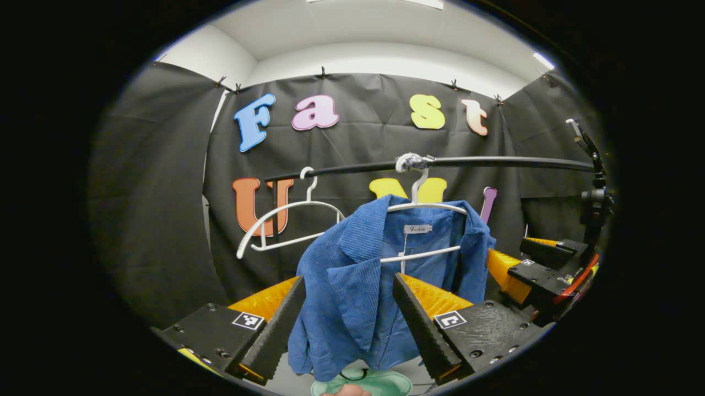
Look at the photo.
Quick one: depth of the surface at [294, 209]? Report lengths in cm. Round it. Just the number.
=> 66
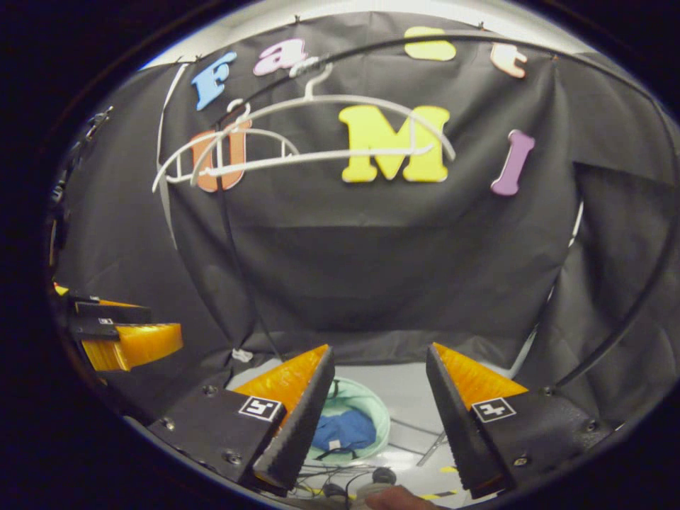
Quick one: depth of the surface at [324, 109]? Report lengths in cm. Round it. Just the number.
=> 60
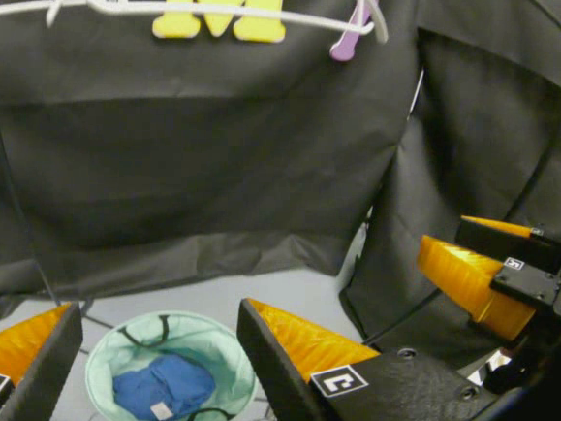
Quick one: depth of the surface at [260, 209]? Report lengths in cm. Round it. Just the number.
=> 103
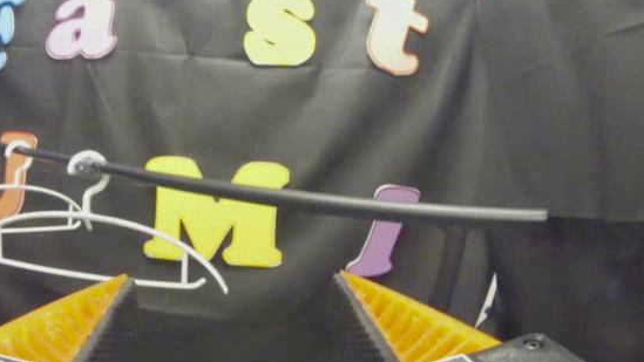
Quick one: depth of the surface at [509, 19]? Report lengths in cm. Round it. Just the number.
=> 89
